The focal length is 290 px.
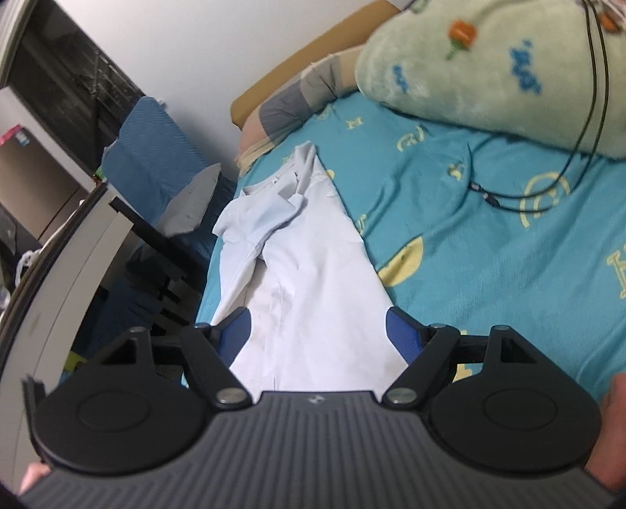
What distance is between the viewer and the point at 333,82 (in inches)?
29.76

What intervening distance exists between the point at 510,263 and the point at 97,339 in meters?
1.29

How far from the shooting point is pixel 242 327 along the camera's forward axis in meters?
0.12

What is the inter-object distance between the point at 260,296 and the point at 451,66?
420 millimetres

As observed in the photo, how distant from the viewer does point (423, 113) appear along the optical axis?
1.428 feet

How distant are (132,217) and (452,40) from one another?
3.344ft

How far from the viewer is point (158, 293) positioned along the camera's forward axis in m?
1.51

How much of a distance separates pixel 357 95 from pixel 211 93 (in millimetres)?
800

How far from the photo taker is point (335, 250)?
356 millimetres

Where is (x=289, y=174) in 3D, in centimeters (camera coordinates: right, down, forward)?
(-5.7, -13.7, 59.2)

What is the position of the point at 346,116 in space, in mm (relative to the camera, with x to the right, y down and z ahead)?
(73, -309, 673)

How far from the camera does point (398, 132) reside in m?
0.49

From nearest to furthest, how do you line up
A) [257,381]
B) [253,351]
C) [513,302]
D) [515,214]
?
[513,302], [515,214], [257,381], [253,351]

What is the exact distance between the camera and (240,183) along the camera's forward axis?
85.9 cm

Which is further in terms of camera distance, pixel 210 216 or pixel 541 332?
pixel 210 216

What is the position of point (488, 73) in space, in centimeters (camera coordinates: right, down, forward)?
(20.2, -19.8, 25.6)

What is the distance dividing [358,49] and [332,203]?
1.963 ft

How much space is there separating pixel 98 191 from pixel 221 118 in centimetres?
71.3

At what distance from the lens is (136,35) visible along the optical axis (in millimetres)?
923

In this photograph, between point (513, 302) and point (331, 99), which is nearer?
point (513, 302)

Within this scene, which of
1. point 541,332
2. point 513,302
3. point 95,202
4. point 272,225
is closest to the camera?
point 541,332

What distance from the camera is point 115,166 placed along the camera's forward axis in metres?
1.33

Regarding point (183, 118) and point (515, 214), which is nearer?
point (515, 214)
